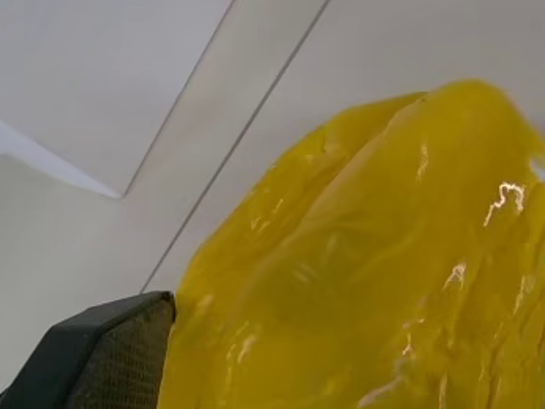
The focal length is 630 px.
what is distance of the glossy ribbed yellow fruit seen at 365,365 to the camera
83mm

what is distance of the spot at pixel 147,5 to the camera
211mm

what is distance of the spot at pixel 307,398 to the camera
83mm

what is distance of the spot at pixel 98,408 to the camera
72mm

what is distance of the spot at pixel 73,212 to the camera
237mm

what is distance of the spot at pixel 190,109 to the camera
223mm

